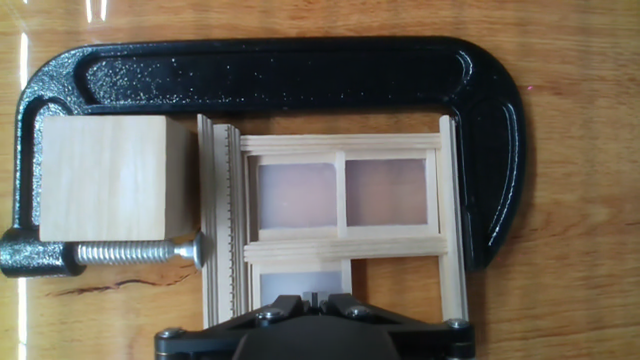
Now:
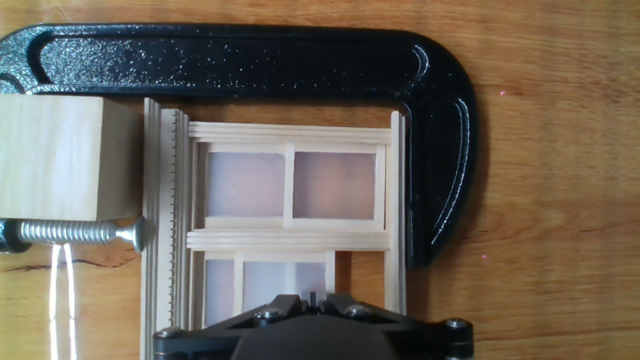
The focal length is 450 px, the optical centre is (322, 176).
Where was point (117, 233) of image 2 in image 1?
[175, 250]
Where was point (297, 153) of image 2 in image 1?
[347, 162]
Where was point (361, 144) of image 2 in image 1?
[410, 150]
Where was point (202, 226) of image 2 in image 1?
[256, 239]
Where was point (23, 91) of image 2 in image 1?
[71, 113]
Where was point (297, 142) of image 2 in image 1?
[347, 151]
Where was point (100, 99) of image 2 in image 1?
[162, 117]
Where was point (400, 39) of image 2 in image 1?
[442, 45]
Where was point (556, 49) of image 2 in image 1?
[591, 49]
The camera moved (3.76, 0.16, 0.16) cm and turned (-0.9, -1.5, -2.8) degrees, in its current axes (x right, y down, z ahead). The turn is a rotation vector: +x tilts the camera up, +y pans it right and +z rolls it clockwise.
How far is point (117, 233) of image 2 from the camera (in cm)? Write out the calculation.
Match in image 1: (175, 250)
Lens distortion: small
Corrected for the turn = (175, 250) rotated by (0.9, 1.5, 2.8) degrees = (185, 235)
Parallax in x = 185 - 117 = 68 px
Pixels from centre = 185 - 322 = -137 px
Depth = (focal length · move right - pixels from centre · move ahead) / parallax = (450 · 3.76 - (-137) · 0.16) / 68 = (1692 - (-21.92)) / 68 = 1713.92 / 68 = 25.2 cm
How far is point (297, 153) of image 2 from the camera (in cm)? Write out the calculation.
Match in image 1: (347, 162)
Lens distortion: small
Corrected for the turn = (347, 162) rotated by (0.9, 1.5, 2.8) degrees = (360, 156)
Parallax in x = 360 - 297 = 63 px
Pixels from centre = 360 - 322 = 38 px
Depth = (focal length · move right - pixels from centre · move ahead) / parallax = (450 · 3.76 - 38 · 0.16) / 63 = (1692 - 6.08) / 63 = 1685.92 / 63 = 26.8 cm
